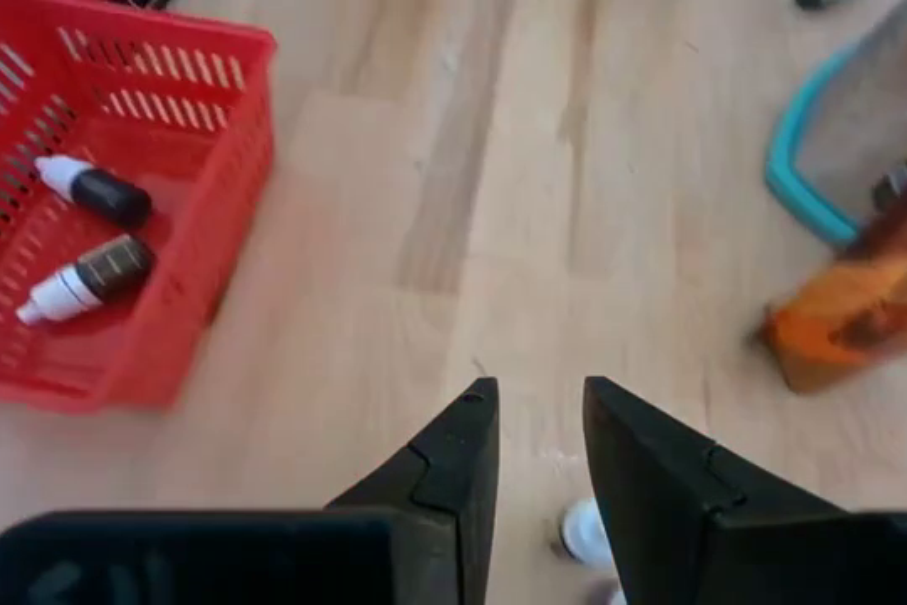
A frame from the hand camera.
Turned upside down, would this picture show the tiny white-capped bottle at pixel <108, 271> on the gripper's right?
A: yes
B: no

A

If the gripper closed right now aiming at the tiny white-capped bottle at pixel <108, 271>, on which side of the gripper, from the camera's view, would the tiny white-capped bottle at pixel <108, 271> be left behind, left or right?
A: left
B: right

A

